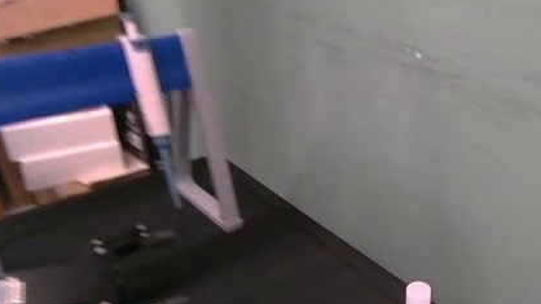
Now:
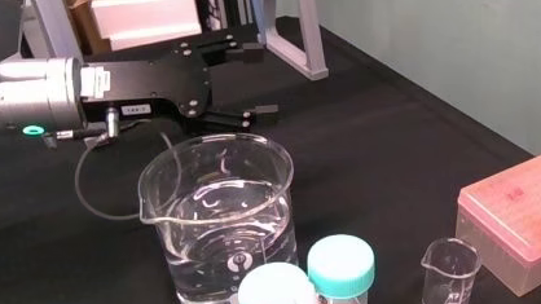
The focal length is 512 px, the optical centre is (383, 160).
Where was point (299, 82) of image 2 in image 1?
[214, 234]
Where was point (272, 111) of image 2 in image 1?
[182, 303]
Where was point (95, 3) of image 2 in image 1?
[5, 127]
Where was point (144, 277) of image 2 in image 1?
out of view
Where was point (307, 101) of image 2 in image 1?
[221, 256]
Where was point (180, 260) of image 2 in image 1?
out of view
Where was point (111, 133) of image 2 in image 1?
out of view
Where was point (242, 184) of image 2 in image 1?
out of view
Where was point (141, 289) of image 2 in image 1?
out of view
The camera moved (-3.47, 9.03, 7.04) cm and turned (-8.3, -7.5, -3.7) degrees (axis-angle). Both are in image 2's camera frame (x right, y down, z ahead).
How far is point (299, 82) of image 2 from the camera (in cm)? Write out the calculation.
Match in image 1: (214, 234)
Lens distortion: small
Without the rotation = (214, 234) rotated by (8.3, 7.5, 3.7) degrees = (285, 150)
Parallax in y = 150 - 82 = 68 px
Pixels from centre = 150 - 160 = -10 px
Depth = (focal length * move down - pixels from centre * move ahead) / parallax = (512 * 9.03 - (-10) * 7.04) / 68 = (4623.36 - (-70.4)) / 68 = 4693.76 / 68 = 69.0 cm
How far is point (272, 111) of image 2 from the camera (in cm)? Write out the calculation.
Match in image 1: (182, 303)
Lens distortion: small
Without the rotation = (182, 303) rotated by (8.3, 7.5, 3.7) degrees = (254, 211)
Parallax in y = 211 - 111 = 100 px
Pixels from centre = 211 - 160 = 51 px
Depth = (focal length * move down - pixels from centre * move ahead) / parallax = (512 * 9.03 - 51 * 7.04) / 100 = (4623.36 - 359.04) / 100 = 4264.32 / 100 = 42.6 cm
